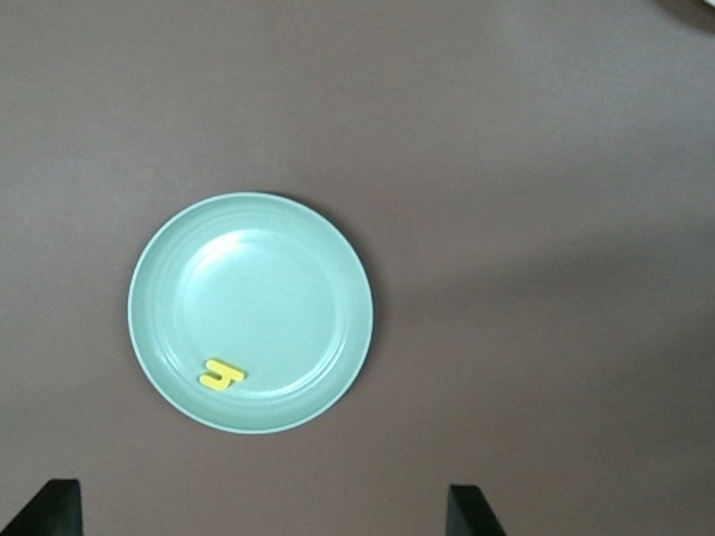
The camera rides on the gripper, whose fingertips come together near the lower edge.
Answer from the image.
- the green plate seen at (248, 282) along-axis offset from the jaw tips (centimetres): 36.2
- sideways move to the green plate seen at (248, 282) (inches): left 1.5
